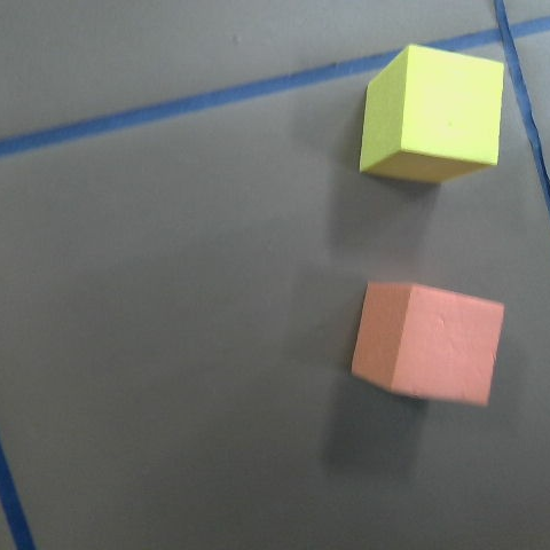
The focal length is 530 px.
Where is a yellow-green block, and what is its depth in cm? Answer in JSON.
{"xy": [434, 102], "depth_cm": 31.2}
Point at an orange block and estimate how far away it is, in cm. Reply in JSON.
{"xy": [426, 340], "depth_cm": 31.1}
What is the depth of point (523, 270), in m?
0.395
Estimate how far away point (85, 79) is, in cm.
32.6
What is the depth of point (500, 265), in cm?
39.1
